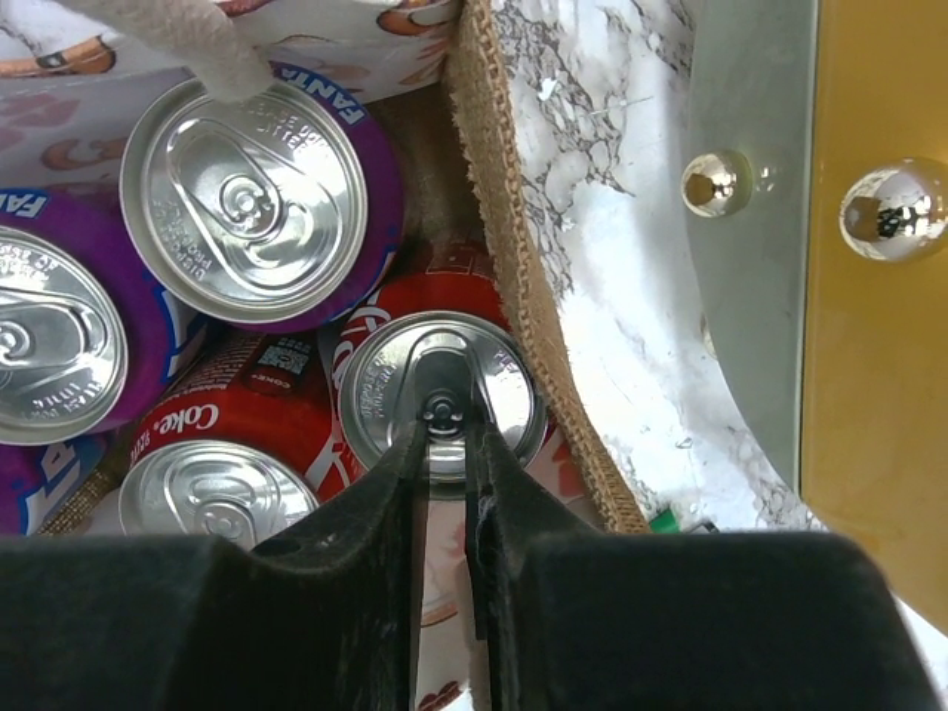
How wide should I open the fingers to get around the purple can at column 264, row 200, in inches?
2.4
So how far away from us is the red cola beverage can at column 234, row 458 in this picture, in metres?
0.146
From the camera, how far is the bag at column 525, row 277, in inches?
5.1
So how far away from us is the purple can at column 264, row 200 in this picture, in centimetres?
12.8
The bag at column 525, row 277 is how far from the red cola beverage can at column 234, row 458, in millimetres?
85
